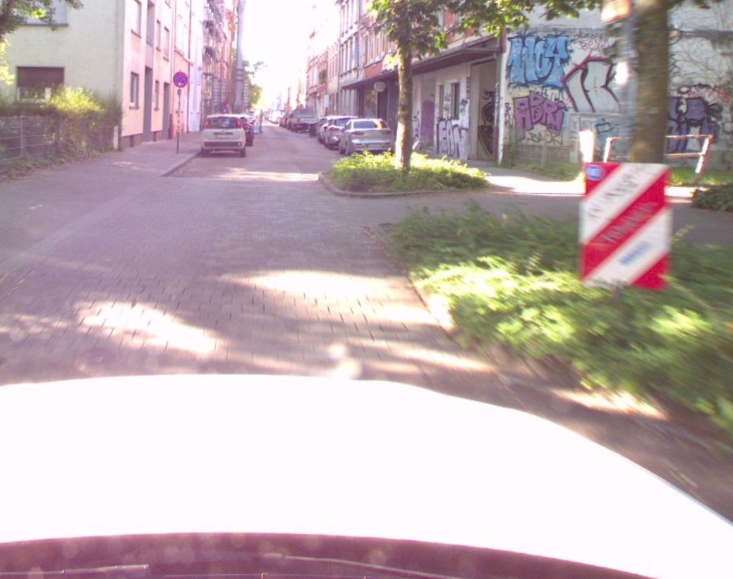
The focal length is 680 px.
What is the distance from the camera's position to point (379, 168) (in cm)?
1472

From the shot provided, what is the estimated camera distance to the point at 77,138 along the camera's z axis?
16.5 m

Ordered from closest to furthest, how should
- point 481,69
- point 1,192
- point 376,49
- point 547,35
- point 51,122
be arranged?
point 1,192
point 51,122
point 547,35
point 481,69
point 376,49

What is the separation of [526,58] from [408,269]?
17271 mm

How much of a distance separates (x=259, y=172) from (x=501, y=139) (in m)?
8.28

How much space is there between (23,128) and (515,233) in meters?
10.4

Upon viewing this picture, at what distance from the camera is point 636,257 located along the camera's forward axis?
4768mm

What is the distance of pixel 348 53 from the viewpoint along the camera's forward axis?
183 ft

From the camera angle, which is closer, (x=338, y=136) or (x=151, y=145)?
(x=151, y=145)

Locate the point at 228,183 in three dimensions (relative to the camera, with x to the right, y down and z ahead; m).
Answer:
(-2.75, -2.00, 13.55)

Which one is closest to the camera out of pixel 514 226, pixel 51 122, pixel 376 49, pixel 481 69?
pixel 514 226

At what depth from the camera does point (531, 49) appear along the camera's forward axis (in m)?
21.2

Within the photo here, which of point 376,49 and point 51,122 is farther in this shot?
point 376,49

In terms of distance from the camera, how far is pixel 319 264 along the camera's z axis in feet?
21.6

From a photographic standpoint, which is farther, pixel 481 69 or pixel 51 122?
pixel 481 69

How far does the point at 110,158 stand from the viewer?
1789 cm

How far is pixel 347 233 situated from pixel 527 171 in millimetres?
12934

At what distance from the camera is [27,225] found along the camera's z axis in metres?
7.61

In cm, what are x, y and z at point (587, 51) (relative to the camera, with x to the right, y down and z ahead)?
(637, -698, 2150)

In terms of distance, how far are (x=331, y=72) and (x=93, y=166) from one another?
5731 cm

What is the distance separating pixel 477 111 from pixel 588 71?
410 centimetres

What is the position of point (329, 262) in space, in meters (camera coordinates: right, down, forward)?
(-0.38, -0.24, 6.70)

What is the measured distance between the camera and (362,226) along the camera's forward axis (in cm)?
872
